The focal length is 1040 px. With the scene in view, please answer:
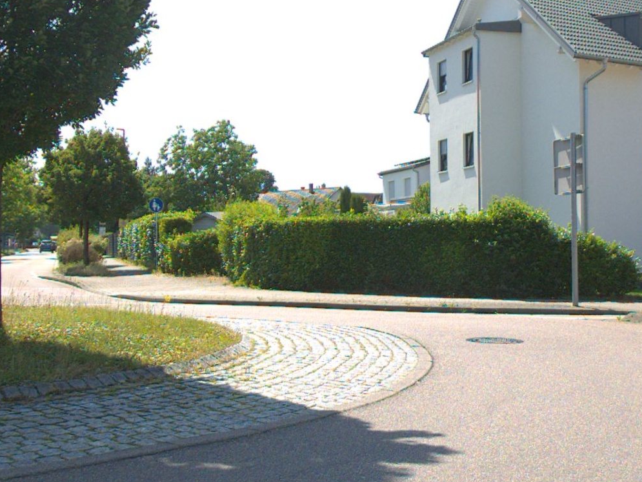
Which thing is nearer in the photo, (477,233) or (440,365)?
(440,365)

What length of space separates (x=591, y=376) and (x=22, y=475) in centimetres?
638

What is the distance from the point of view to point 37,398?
8.68 m

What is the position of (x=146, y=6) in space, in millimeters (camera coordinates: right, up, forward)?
(-1816, 2316, 10925)

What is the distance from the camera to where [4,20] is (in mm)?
9881

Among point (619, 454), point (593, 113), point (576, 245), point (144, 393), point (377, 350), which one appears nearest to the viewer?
point (619, 454)

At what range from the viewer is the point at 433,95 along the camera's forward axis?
130ft

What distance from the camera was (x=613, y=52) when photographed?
103ft

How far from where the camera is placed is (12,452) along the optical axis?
22.2 ft

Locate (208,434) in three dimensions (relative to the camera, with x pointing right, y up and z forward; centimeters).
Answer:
(-80, -131, 748)

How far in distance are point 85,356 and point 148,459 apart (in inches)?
147

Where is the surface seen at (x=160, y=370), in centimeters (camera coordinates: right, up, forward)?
(-153, -119, 1015)

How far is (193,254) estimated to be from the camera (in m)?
40.5

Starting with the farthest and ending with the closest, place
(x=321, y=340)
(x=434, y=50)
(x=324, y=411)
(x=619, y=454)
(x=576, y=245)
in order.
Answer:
(x=434, y=50)
(x=576, y=245)
(x=321, y=340)
(x=324, y=411)
(x=619, y=454)

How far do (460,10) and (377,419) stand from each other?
32.4 m

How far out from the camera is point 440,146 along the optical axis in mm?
39121

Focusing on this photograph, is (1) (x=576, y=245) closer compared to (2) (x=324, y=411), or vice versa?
(2) (x=324, y=411)

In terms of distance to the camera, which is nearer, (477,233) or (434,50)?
(477,233)

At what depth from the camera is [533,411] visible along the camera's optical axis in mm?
8632

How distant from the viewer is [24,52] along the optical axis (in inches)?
427

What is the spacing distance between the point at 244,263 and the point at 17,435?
87.5ft

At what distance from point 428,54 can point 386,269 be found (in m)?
14.2

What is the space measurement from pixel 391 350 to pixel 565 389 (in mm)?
3123
